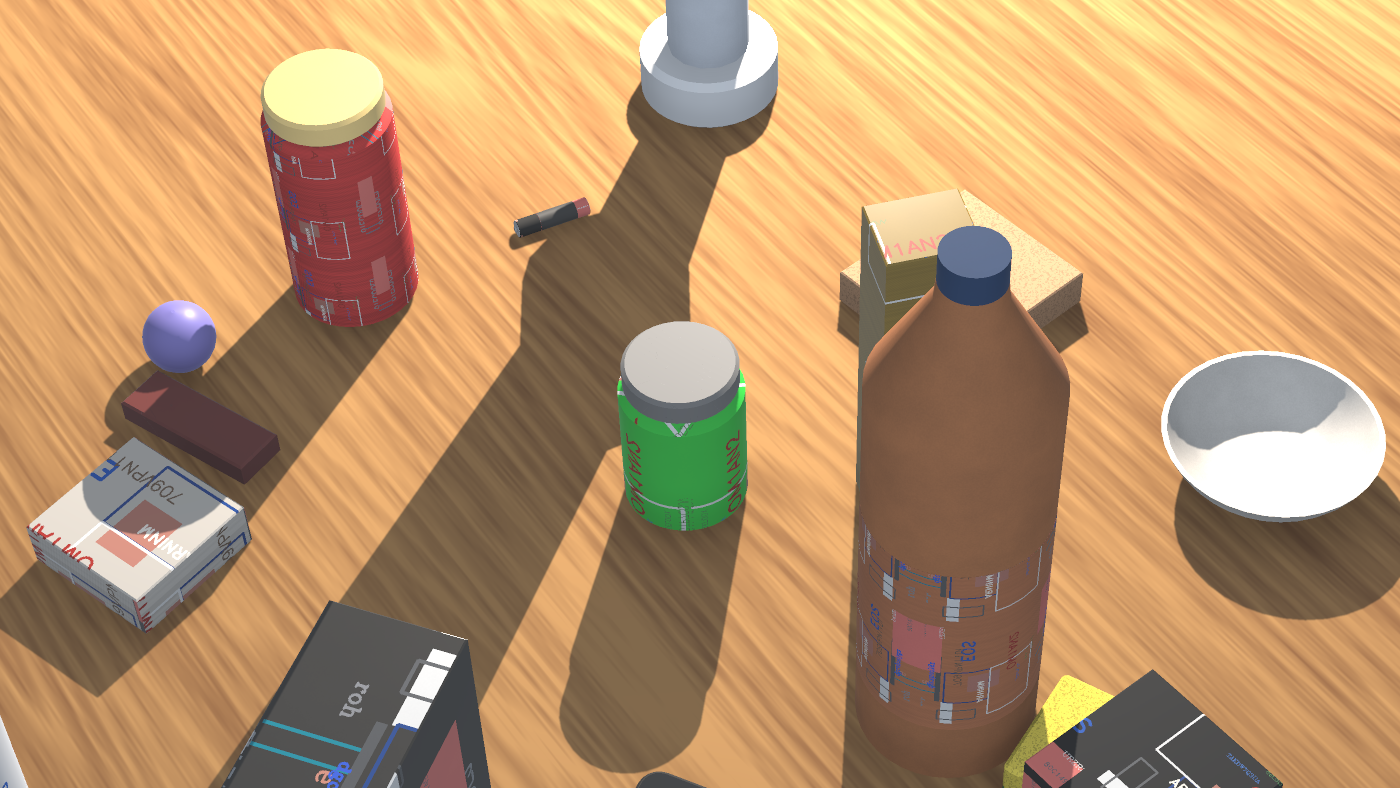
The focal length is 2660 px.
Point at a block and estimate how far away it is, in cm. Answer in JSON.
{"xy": [201, 427], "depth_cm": 141.5}
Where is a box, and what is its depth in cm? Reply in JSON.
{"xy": [139, 534], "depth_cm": 135.0}
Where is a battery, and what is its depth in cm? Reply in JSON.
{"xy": [551, 217], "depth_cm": 152.3}
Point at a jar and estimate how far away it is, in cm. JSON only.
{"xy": [339, 187], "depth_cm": 139.6}
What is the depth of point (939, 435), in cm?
109.6
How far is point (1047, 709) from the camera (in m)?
1.265
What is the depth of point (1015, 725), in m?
1.259
